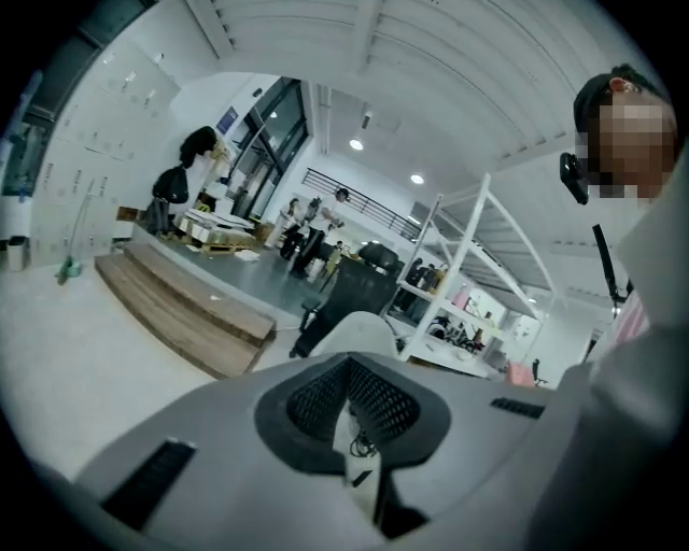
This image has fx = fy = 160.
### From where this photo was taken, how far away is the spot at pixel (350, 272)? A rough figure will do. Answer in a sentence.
From where the picture was taken, the spot at pixel (350, 272) is about 1.3 m away.

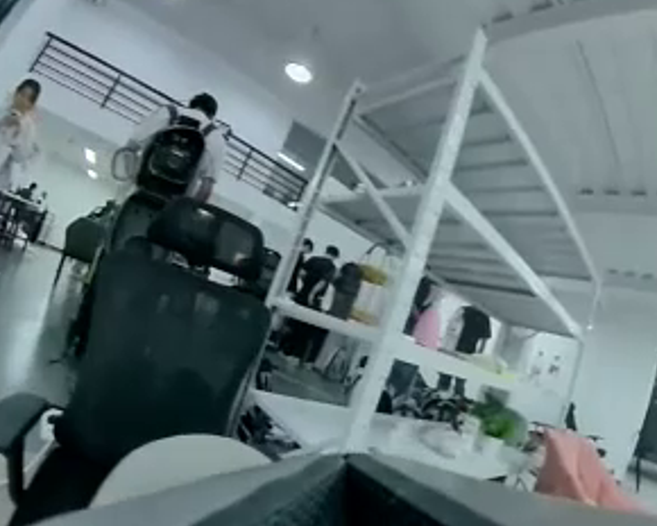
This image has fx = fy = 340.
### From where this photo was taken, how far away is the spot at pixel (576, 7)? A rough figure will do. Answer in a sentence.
From where the picture was taken, the spot at pixel (576, 7) is about 1.2 m away.

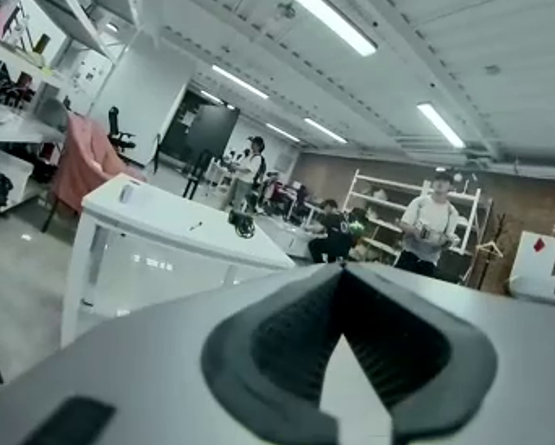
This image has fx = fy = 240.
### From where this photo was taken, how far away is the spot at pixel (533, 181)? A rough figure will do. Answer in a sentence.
From where the picture was taken, the spot at pixel (533, 181) is about 2.5 m away.

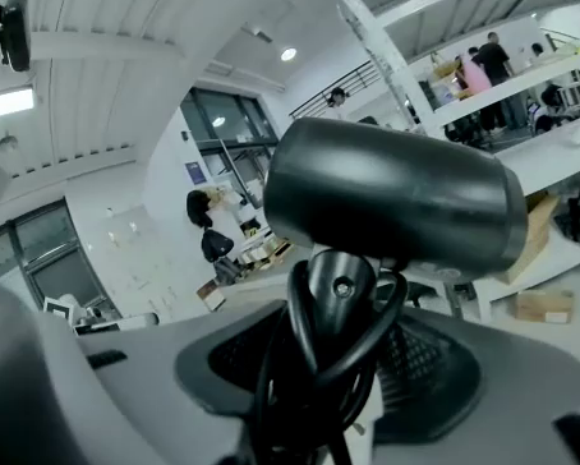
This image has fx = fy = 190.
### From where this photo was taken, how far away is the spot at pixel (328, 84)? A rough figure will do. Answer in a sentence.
From where the picture was taken, the spot at pixel (328, 84) is about 5.3 m away.

